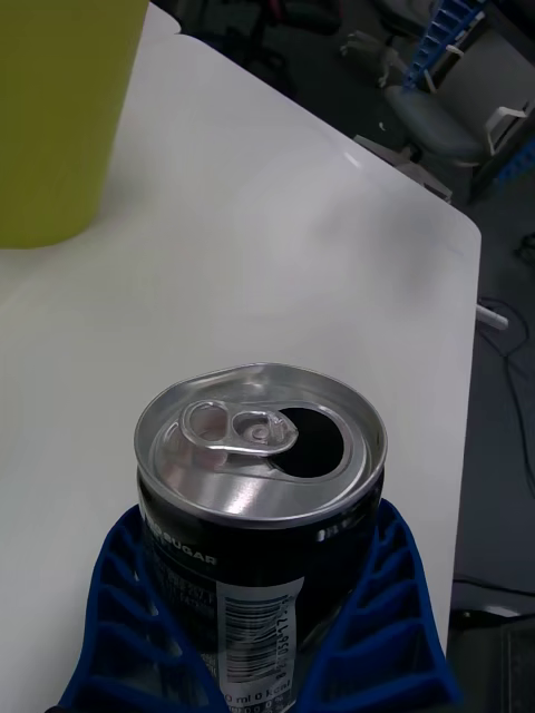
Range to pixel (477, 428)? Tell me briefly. The estimated depth of pixel (477, 428) from the camera is 172.9 cm.
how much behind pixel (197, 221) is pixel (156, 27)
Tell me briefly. Measured from the camera, pixel (156, 27) sits behind pixel (197, 221) by 20.9 cm.
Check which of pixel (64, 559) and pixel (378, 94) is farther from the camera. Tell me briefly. Between pixel (64, 559) and pixel (378, 94), the one lying at greater depth is pixel (378, 94).
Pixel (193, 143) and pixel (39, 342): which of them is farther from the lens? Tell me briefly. Looking at pixel (193, 143) and pixel (39, 342), the one further back is pixel (193, 143).
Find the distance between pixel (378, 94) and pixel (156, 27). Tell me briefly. The 3D distance between pixel (378, 94) and pixel (156, 27) comes to 293.1 cm.
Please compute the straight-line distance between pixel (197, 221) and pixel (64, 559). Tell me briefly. The straight-line distance between pixel (197, 221) and pixel (64, 559) is 34.3 cm.
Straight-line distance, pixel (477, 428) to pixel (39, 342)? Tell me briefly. The vector from pixel (477, 428) to pixel (39, 342) has a length of 175.1 cm.
